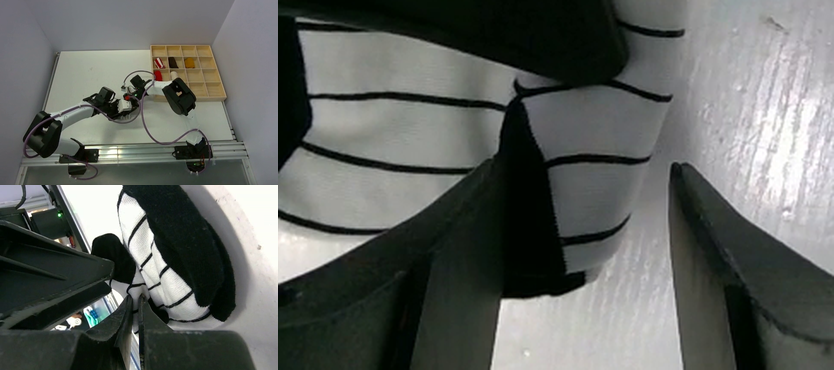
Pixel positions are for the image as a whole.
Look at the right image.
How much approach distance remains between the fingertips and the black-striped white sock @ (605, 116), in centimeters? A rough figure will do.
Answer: 1 centimetre along the approach axis.
